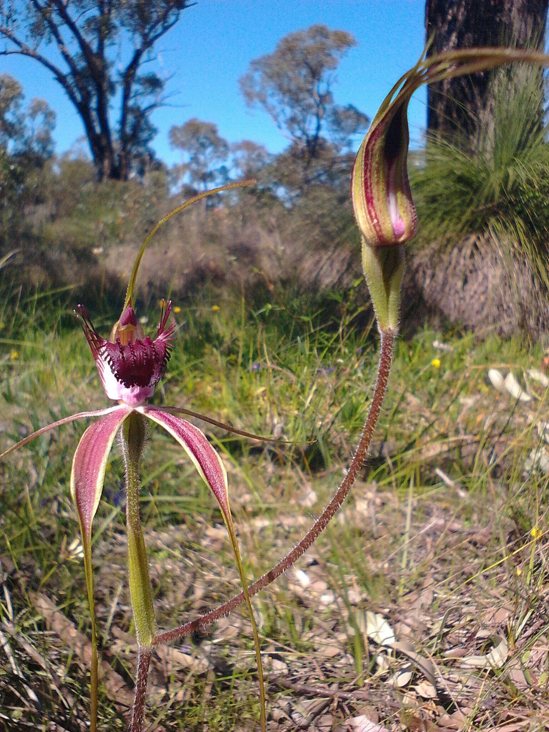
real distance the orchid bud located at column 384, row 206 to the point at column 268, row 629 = 155 millimetres
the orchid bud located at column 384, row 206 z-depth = 173 millimetres
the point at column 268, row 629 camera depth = 256 millimetres
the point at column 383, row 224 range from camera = 173 millimetres
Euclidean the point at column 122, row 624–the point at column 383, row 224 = 165 millimetres
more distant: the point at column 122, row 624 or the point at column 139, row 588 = The point at column 122, row 624
